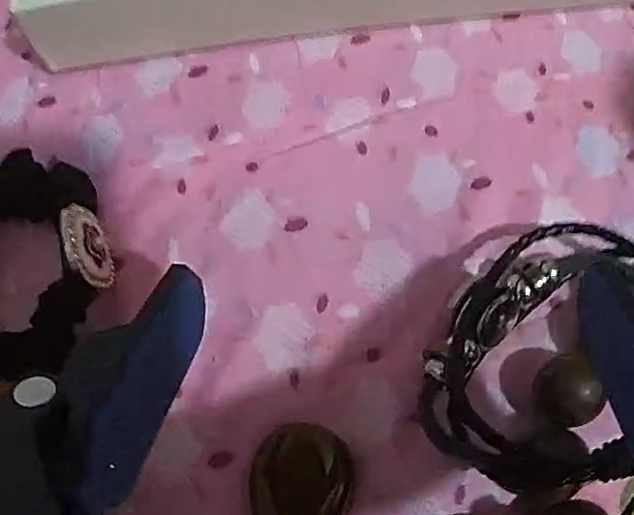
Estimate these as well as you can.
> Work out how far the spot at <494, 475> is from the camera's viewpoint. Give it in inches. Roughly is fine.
The depth is 5 inches.
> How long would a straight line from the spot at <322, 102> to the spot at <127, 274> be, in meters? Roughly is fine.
Looks like 0.08 meters.
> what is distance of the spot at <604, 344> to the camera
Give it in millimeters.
Close to 94 millimeters.
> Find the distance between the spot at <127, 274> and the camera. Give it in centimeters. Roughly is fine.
It's roughly 16 centimeters from the lens.
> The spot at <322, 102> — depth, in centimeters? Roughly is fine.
17 centimeters from the camera.
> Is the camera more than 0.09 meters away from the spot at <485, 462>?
Yes.
